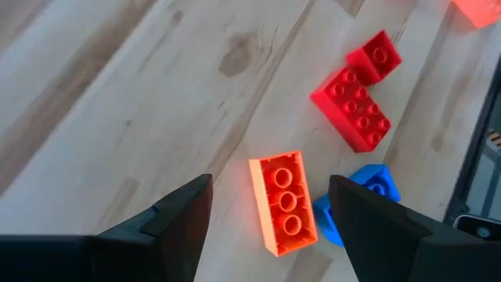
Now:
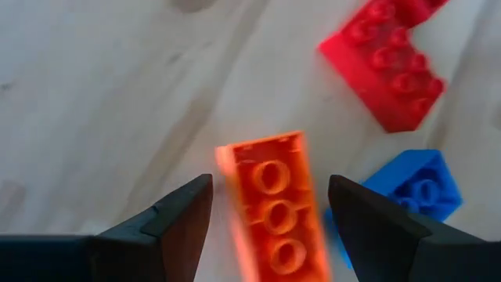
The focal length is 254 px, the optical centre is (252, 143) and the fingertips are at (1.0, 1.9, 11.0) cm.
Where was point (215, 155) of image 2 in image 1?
[248, 164]
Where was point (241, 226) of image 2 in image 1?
[264, 206]
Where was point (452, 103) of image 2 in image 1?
[401, 133]
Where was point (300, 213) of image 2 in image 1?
[299, 199]
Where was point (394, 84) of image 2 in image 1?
[357, 123]
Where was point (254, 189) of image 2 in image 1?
[272, 185]
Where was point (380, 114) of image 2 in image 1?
[349, 141]
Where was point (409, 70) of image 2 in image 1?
[366, 114]
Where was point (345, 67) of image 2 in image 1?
[327, 111]
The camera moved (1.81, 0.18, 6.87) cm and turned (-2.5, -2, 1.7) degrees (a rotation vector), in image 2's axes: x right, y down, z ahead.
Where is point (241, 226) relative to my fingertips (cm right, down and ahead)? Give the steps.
Same point in image 1: (264, 206)
Lens distortion: small
With the camera's turn undone = (264, 206) rotated by (2.5, 2, -1.7) degrees = (274, 194)
Parallax in x = 274 - 241 = 33 px
Pixels from centre = 274 - 252 = 22 px
Depth = (focal length * move right - pixels from centre * move ahead) / parallax = (254 * 1.81 - 22 * 6.87) / 33 = (459.74 - 151.14) / 33 = 308.6 / 33 = 9.4 cm
Right of the camera = (x - centre x) * depth / focal length = (241 - 252) * 9.4 / 254 = -0.4 cm
Down from the camera = (y - centre y) * depth / focal length = (226 - 143) * 9.4 / 254 = 3.1 cm
Offset = (right, down, depth) - fingertips = (-0.4, 3.1, 9.4) - (1.0, 1.9, 11.0) = (-1.4, 1.2, -1.6) cm
Would the fingertips close on that exact spot? yes
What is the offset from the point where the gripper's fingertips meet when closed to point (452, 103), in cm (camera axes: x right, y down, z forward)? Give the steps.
Same point in image 1: (401, 133)
Lens distortion: small
With the camera's turn undone = (401, 133) rotated by (2.5, 2, -1.7) degrees = (413, 117)
Parallax in x = 413 - 452 = -39 px
Pixels from centre = 413 - 252 = 161 px
Depth = (focal length * move right - pixels from centre * move ahead) / parallax = (254 * 1.81 - 161 * 6.87) / (-39) = (459.74 - 1106.07) / (-39) = -646.33 / (-39) = 16.6 cm
Right of the camera: about 13.2 cm
Down from the camera: about -2.7 cm
Offset = (right, down, depth) - fingertips = (13.2, -2.7, 16.6) - (1.0, 1.9, 11.0) = (12.2, -4.6, 5.6) cm
Would the fingertips close on that exact spot? no
